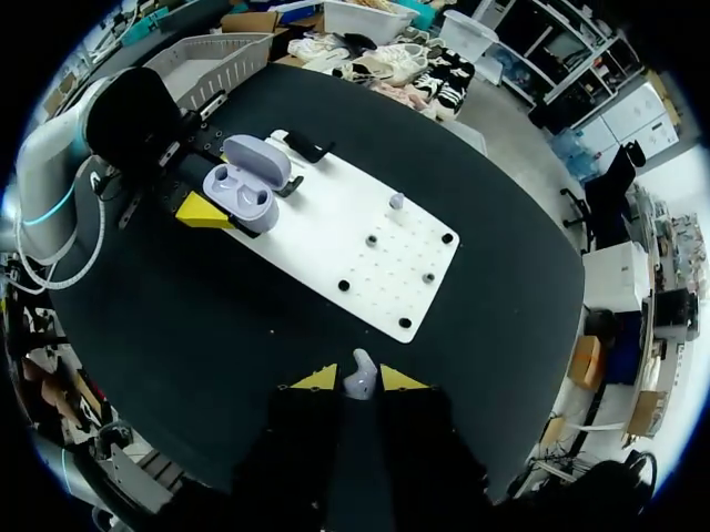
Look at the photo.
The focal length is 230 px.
Q1. When you look at this picture and think about how far things are from the camera, which would you say is nearer, the point at (249, 378) or the point at (470, 147)?
(A) the point at (249, 378) (B) the point at (470, 147)
A1. A

Q2. How far back from the lens is the point at (288, 284)?
(A) 5.7 centimetres (B) 9.3 centimetres (C) 25.3 centimetres (D) 15.4 centimetres
A2. C

Q3. Camera distance of the point at (397, 253)?
(A) 27.2 centimetres (B) 5.9 centimetres (C) 12.7 centimetres
A3. A

Q4. I want to know how far the point at (173, 232) is from the camera.
(A) 8.0 centimetres (B) 23.3 centimetres (C) 13.7 centimetres (D) 4.7 centimetres
A4. B

Q5. Give me the range from the camera to the point at (225, 364).
(A) 5.2 centimetres (B) 22.7 centimetres (C) 10.9 centimetres
A5. B

